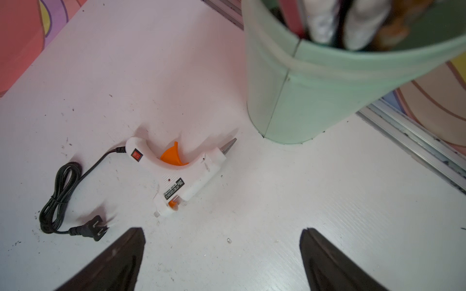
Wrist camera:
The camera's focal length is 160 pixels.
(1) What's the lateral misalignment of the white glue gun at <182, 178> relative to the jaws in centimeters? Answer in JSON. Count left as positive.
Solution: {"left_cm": 5.4}
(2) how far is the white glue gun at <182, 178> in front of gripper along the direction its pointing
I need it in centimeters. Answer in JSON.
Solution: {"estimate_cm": 10.0}
